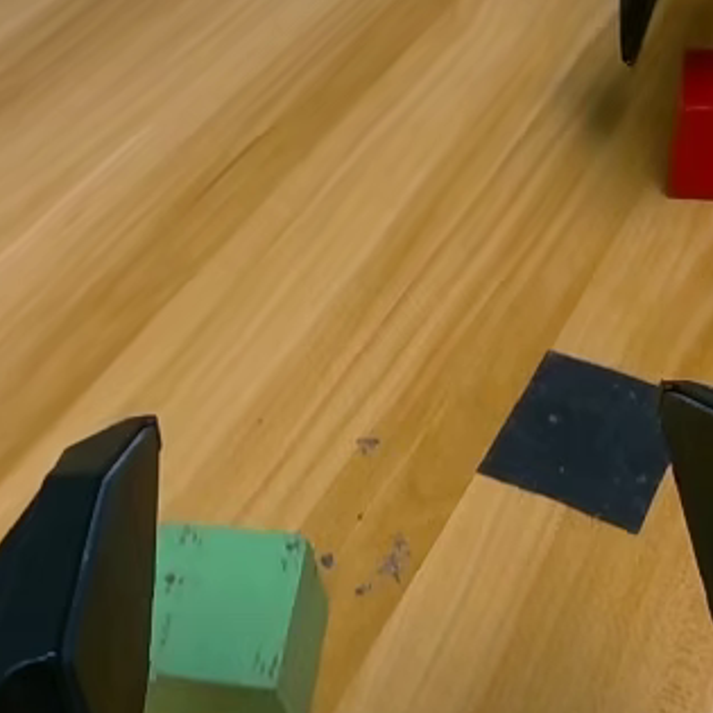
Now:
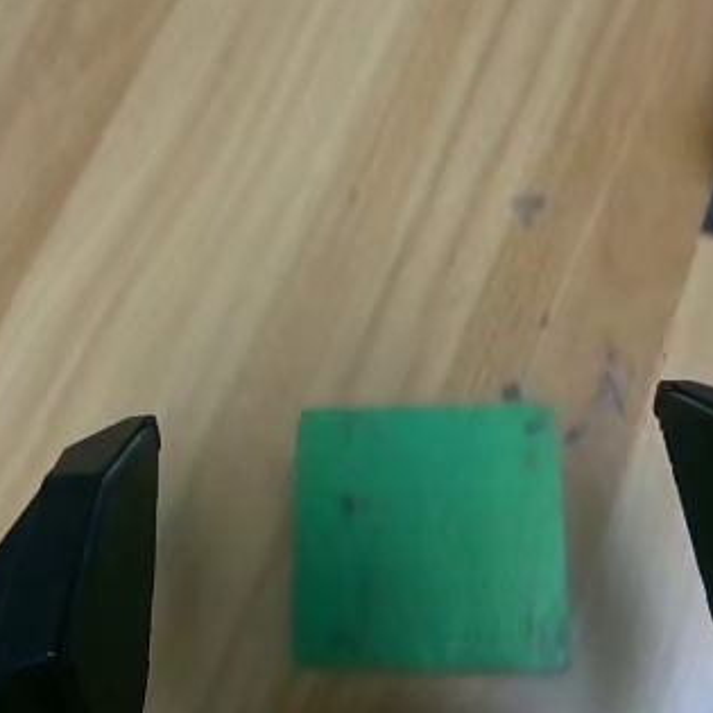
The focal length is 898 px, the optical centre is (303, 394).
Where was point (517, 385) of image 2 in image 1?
[331, 556]
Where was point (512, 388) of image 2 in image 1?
[328, 557]
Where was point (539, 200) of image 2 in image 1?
[376, 440]
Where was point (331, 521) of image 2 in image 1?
[158, 588]
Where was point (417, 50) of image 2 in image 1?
[323, 339]
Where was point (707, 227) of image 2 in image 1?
[480, 470]
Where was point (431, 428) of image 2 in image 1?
[232, 542]
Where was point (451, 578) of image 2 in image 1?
[219, 629]
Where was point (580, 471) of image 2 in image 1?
[359, 615]
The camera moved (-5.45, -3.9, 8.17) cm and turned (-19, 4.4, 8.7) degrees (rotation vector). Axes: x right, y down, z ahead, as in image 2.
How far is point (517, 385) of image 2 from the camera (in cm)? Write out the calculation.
In image 1: (331, 556)
Lens distortion: small
Corrected for the turn = (331, 556) rotated by (19, -4.4, -8.7) degrees = (263, 256)
Parallax in x = 263 - 517 = -254 px
Pixels from centre = 263 - 303 = -40 px
Depth = (focal length * move right - pixels from centre * move ahead) / parallax = (898 * (-5.45) - (-40) * 8.17) / (-254) = (-4894.1 - (-326.8)) / (-254) = -4567.3 / (-254) = 18.0 cm
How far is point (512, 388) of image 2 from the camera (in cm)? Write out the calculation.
In image 1: (328, 557)
Lens distortion: small
Corrected for the turn = (328, 557) rotated by (19, -4.4, -8.7) degrees = (260, 257)
Parallax in x = 260 - 512 = -252 px
Pixels from centre = 260 - 303 = -43 px
Depth = (focal length * move right - pixels from centre * move ahead) / parallax = (898 * (-5.45) - (-43) * 8.17) / (-252) = (-4894.1 - (-351.31)) / (-252) = -4542.79 / (-252) = 18.0 cm
